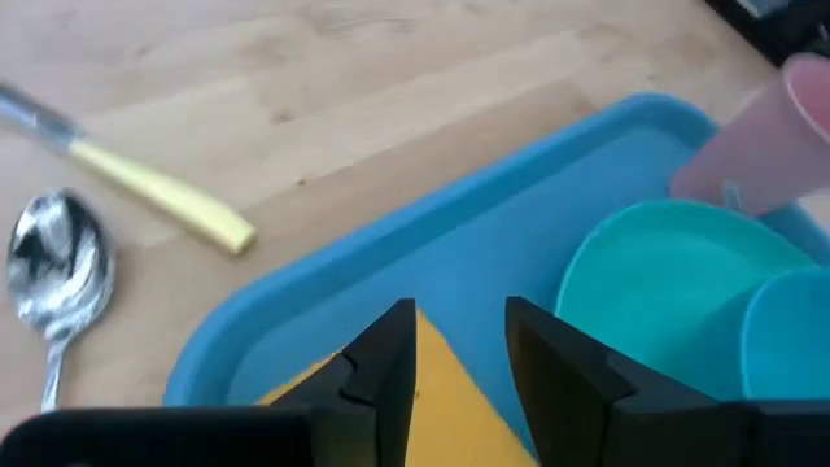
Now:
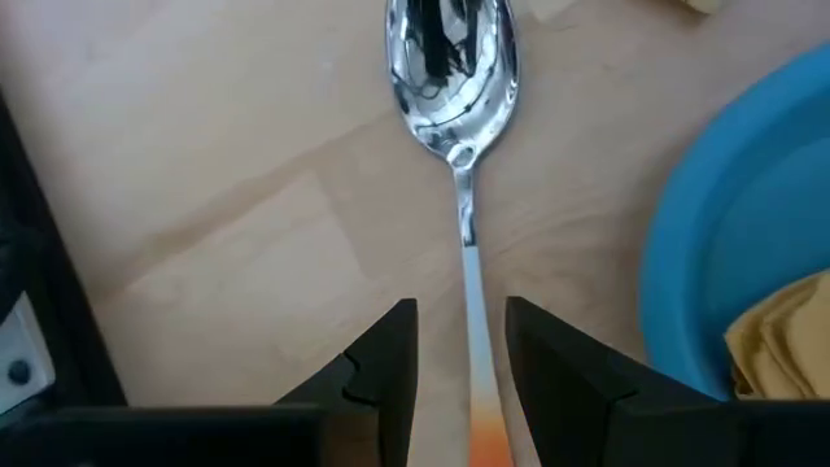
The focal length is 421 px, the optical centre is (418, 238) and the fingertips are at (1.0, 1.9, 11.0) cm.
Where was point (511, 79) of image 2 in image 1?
[102, 284]
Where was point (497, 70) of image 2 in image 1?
[92, 278]
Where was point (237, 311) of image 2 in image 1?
out of view
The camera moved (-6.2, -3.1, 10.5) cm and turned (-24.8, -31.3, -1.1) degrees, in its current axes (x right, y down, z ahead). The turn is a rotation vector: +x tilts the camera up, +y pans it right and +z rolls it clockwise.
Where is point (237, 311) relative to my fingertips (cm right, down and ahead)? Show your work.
In image 1: out of view, so can't triangulate
Estimated depth ~ 16.4 cm
Right of the camera = (x - centre x) * depth / focal length = (237 - 418) * 16.4 / 421 = -7.1 cm
Down from the camera = (y - centre y) * depth / focal length = (311 - 238) * 16.4 / 421 = 2.8 cm
Offset = (right, down, depth) - fingertips = (-7.1, 2.8, 16.4) - (1.0, 1.9, 11.0) = (-8.1, 0.9, 5.4) cm
Between the fingers? no
